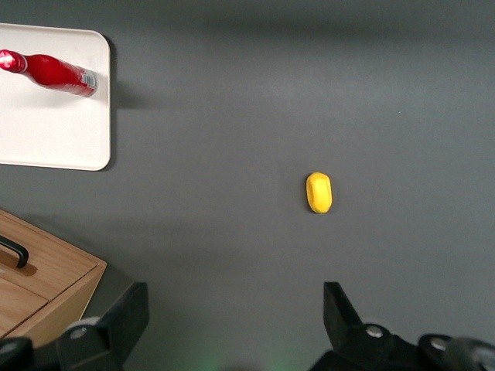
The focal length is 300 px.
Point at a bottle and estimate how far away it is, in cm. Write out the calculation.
Pixel: (51, 71)
Opposite edges: (42, 86), (53, 57)
Size in pixels = sqrt((53 - 42)^2 + (86 - 57)^2) = 31 px
Real size: about 4.6 cm
Depth = focal length * real size / size in pixels = 300 * 4.6 / 31 = 44.5 cm
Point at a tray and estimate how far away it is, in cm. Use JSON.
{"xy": [54, 143], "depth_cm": 60.0}
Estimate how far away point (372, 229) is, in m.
0.63
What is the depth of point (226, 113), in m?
0.59
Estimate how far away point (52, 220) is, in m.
0.63
